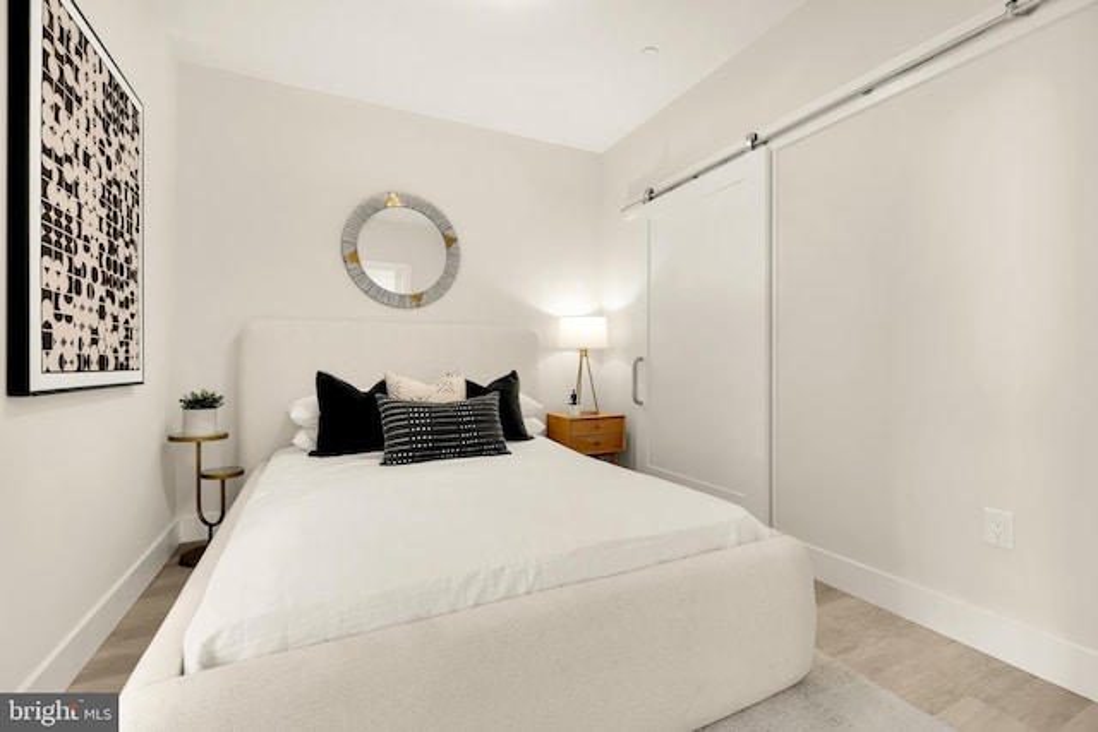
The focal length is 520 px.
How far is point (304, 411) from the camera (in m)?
2.654
